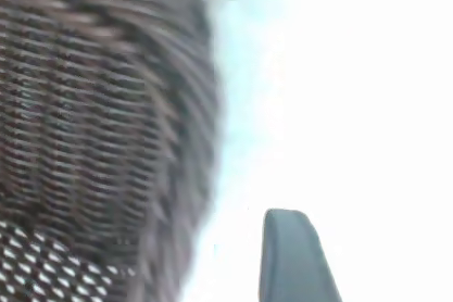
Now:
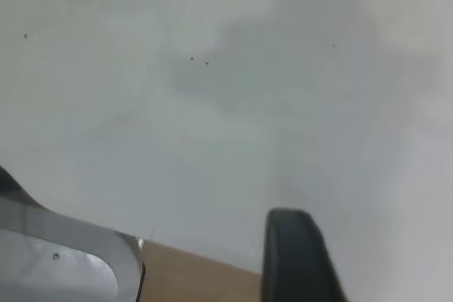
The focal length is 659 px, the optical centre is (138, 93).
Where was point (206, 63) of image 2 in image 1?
out of view
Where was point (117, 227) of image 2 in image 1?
out of view
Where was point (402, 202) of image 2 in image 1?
out of view
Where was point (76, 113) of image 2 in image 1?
out of view
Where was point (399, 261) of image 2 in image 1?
out of view
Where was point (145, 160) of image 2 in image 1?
out of view
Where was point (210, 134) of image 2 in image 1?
out of view
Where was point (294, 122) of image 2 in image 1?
out of view
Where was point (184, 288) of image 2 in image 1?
out of view
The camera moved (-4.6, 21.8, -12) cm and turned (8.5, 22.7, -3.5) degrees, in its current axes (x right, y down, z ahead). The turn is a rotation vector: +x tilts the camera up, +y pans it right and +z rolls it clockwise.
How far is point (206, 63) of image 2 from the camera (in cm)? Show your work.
Same point in image 1: out of view, so can't triangulate
Estimated depth ≈ 41.7 cm
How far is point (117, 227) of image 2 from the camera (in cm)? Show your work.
Same point in image 1: out of view, so can't triangulate
Estimated depth ≈ 44.3 cm
